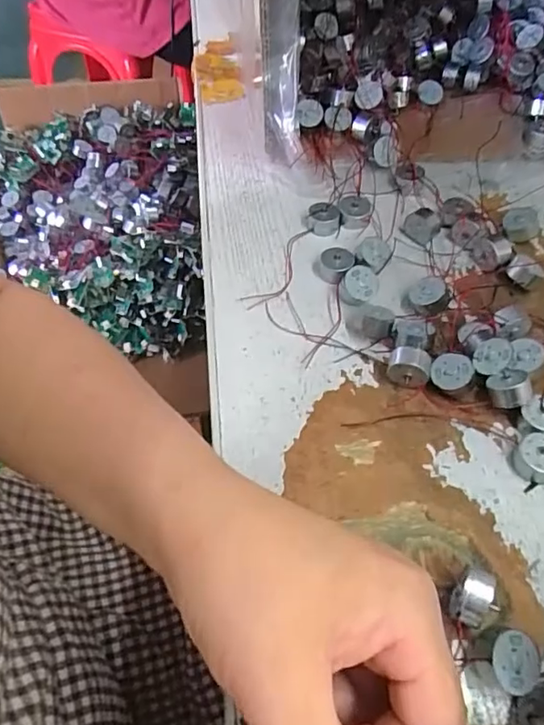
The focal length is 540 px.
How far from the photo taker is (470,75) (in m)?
0.501

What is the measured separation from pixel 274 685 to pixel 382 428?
17.7 centimetres

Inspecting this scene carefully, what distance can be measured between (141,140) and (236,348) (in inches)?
19.37

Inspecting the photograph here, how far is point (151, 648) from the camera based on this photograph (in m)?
0.419

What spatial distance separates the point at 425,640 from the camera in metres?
0.163

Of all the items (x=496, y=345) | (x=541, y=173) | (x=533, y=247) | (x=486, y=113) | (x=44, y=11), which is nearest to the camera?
(x=496, y=345)

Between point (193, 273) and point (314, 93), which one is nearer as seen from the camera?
point (314, 93)

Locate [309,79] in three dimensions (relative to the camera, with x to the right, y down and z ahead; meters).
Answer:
(0.033, -0.248, 0.466)

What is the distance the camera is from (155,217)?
1.974 ft

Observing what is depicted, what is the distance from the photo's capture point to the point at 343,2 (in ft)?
1.552

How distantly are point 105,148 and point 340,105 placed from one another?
38.4 cm

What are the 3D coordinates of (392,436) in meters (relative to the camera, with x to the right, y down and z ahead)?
(0.068, 0.041, 0.305)

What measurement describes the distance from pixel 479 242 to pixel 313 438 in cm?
18.8

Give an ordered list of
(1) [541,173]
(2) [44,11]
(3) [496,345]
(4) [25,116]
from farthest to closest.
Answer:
1. (2) [44,11]
2. (4) [25,116]
3. (1) [541,173]
4. (3) [496,345]

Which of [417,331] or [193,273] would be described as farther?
[193,273]

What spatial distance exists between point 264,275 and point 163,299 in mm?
200

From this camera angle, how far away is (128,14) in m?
1.170

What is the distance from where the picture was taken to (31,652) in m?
0.288

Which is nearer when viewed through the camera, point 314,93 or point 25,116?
point 314,93

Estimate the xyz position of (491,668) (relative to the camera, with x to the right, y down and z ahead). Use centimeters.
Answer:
(9.0, 12.5, 22.6)

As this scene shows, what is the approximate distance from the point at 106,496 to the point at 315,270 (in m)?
0.224

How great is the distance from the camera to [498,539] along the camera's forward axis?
270mm

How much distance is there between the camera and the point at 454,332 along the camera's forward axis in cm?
34.4
